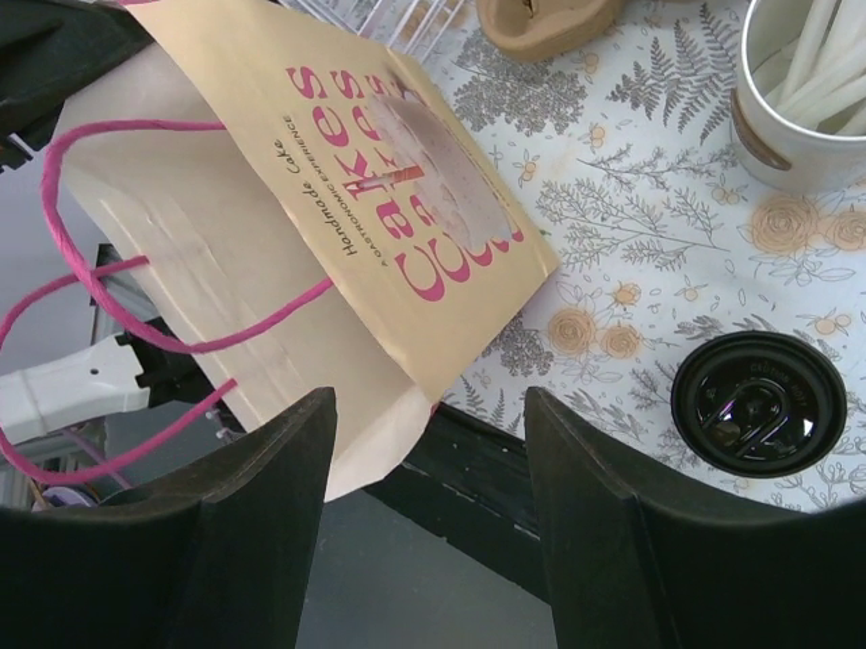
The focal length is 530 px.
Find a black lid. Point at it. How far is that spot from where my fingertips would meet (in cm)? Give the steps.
Where the fingertips would meet: pixel (428, 399), depth ≈ 14.9 cm
Black lid: pixel (759, 404), depth ≈ 30.2 cm
Forward = object depth − fingertip depth = 30.2 − 14.9 = 15.3 cm
Right of the fingertips ≈ 18.9 cm
Down from the fingertips ≈ 2.4 cm
Straight-line distance = √(forward² + right² + down²) = √(15.3² + 18.9² + 2.4²) = 24.4 cm
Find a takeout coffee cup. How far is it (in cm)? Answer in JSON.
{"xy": [794, 158], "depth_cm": 28.6}
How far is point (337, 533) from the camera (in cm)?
59.6
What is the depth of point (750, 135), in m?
0.304
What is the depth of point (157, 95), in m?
0.247
